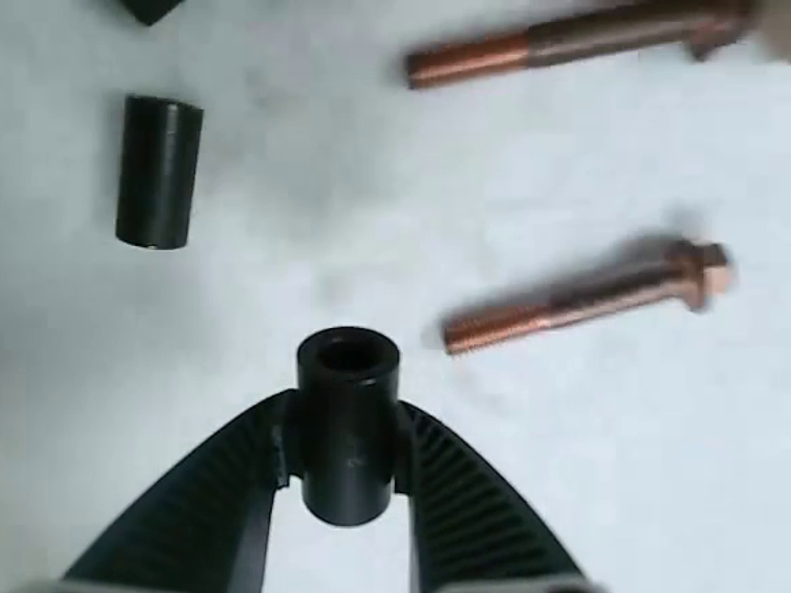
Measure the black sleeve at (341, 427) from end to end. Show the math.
Actual size ~ 4.0 cm
Edges: (330, 524), (353, 328)
Size in pixels = sqrt((353 - 330)**2 + (524 - 328)**2) = 197 px
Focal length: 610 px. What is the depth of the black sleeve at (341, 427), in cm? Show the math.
Depth = focal length * actual size / size in pixels = 610 * 4.0 / 197 = 12.4 cm
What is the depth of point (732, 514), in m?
0.199
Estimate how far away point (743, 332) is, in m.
0.176
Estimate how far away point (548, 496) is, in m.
0.195
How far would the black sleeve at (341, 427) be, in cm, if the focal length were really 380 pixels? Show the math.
Depth = focal length * actual size / size in pixels = 380 * 4.0 / 197 = 7.7 cm
